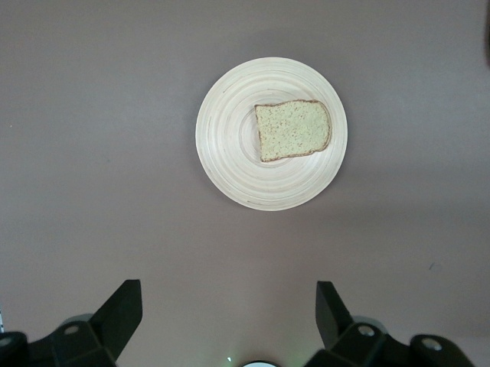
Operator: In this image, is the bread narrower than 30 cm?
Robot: Yes.
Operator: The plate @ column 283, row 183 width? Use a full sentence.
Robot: The real width of the plate @ column 283, row 183 is roughly 30 cm.
